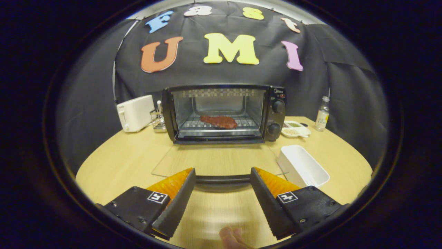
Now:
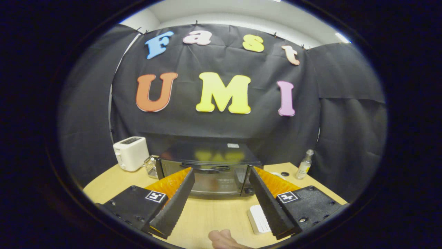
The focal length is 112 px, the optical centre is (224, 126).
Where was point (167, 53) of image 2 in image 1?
[170, 25]
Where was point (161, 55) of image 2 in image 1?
[163, 28]
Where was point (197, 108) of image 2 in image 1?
[205, 60]
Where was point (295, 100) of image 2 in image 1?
[302, 58]
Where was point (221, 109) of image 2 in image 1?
[229, 60]
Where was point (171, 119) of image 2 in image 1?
[179, 74]
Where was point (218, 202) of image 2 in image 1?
[237, 146]
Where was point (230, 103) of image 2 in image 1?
[237, 55]
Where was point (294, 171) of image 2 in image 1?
[312, 123]
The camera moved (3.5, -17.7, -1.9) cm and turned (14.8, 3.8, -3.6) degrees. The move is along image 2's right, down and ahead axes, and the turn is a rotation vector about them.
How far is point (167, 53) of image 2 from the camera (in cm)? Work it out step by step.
Match in image 1: (170, 25)
Lens distortion: too large to triangulate
Depth: about 58.0 cm
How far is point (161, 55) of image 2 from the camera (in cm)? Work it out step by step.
Match in image 1: (163, 28)
Lens distortion: too large to triangulate
Depth: about 57.1 cm
